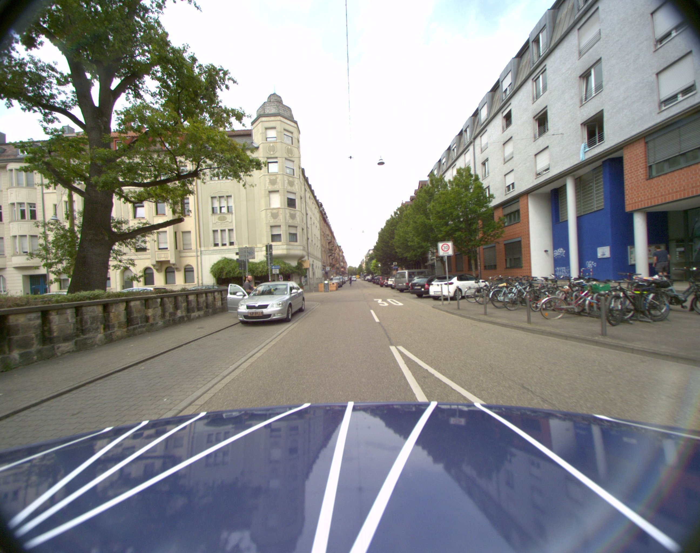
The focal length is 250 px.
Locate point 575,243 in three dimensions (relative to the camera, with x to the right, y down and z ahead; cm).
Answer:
(1415, -226, 1552)

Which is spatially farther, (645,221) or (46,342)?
(645,221)

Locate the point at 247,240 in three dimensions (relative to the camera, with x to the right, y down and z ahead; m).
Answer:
(-11.11, -4.17, 26.35)

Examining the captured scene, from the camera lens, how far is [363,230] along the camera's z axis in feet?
132

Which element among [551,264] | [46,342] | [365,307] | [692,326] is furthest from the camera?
[551,264]

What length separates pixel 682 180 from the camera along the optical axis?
33.4 feet

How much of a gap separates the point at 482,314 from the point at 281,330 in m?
7.07

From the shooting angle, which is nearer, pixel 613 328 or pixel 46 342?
pixel 46 342

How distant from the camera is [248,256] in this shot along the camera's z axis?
14707mm

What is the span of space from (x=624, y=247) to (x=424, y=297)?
10.8 meters

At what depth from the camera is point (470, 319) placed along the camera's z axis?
8.37 metres

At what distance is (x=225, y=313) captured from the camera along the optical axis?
11798mm

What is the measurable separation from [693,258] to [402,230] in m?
24.8

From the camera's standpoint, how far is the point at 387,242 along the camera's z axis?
46809 millimetres

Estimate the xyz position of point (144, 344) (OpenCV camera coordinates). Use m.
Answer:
(-5.46, 1.73, 6.47)

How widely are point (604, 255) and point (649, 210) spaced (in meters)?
2.97

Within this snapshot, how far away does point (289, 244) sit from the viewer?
84.6 ft

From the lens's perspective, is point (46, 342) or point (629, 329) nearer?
point (46, 342)

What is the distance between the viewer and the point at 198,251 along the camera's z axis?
26.5 m

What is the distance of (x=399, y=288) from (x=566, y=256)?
1191 cm

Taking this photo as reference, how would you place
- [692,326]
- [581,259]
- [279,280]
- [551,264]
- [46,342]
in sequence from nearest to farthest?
[46,342] → [692,326] → [581,259] → [551,264] → [279,280]

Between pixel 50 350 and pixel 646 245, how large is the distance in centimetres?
2170

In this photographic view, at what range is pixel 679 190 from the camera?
404 inches
